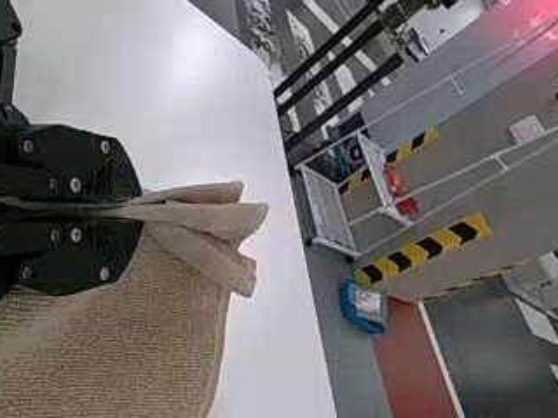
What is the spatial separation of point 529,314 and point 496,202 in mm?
5203

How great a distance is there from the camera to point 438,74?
2445 mm

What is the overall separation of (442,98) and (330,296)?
1.386 metres

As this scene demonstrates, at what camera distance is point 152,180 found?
405 mm

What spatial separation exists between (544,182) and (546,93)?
0.476 m

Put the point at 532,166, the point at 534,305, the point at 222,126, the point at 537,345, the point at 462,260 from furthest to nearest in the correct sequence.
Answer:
the point at 534,305, the point at 537,345, the point at 462,260, the point at 532,166, the point at 222,126

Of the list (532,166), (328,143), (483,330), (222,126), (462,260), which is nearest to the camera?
(222,126)

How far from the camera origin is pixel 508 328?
4571mm

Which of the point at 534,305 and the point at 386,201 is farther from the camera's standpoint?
the point at 534,305

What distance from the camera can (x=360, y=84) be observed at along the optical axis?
215.8 cm

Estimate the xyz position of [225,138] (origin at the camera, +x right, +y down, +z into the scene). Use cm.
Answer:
(-7.7, -10.1, 54.1)

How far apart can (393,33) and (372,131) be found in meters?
7.465

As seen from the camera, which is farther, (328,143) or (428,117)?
(328,143)

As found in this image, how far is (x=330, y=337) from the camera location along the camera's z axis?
1.870 meters

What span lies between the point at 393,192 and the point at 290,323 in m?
1.767

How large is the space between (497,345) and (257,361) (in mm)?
4353

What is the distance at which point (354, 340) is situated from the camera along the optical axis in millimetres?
2014

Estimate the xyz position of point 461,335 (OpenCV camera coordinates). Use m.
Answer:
(1.545, 1.075, 3.248)

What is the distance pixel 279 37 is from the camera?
11.700 feet

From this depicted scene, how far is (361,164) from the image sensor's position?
8.609 feet

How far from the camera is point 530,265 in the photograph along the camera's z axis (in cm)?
603.1

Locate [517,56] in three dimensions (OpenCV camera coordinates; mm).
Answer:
(1297, -834, 2082)

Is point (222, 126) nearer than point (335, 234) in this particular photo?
Yes
